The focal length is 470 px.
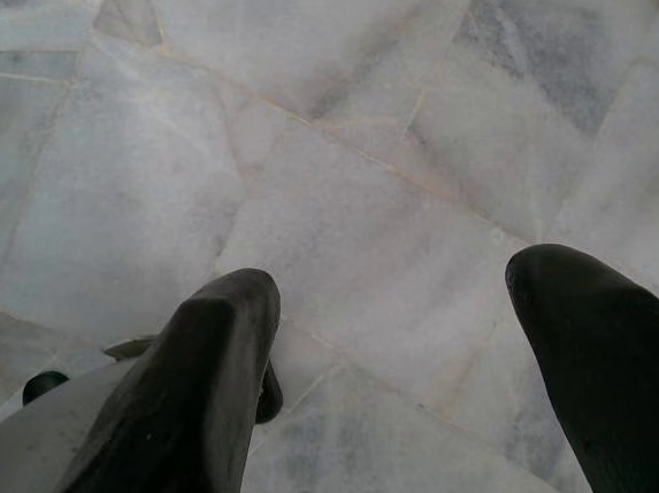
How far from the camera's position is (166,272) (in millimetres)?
628

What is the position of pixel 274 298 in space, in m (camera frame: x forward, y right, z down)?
(0.109, -0.013, 0.012)

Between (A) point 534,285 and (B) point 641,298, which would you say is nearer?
(B) point 641,298

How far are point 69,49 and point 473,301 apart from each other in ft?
2.149

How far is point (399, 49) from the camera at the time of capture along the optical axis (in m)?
0.655

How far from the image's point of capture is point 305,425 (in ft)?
2.079

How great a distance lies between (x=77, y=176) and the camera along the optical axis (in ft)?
2.050

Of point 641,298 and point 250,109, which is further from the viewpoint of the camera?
point 250,109

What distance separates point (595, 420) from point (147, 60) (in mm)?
692

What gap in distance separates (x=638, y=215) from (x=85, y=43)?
2.680 ft

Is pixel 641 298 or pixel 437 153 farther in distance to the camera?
pixel 437 153

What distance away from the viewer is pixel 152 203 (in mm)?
629

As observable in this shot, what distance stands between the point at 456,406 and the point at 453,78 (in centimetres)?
46.0

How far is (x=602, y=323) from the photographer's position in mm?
71

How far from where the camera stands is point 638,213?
0.678m

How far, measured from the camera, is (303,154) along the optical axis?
25.31 inches

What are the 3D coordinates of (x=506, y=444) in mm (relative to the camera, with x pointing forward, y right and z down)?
(651, 248, 277)

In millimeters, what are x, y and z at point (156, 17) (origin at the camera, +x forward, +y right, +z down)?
(636, -237, -315)

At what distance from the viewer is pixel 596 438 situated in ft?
0.242

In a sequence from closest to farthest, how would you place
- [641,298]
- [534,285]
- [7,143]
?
[641,298], [534,285], [7,143]

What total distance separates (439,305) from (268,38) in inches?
17.32

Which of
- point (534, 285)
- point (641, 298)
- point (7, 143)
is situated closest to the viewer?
point (641, 298)

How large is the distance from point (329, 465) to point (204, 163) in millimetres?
449
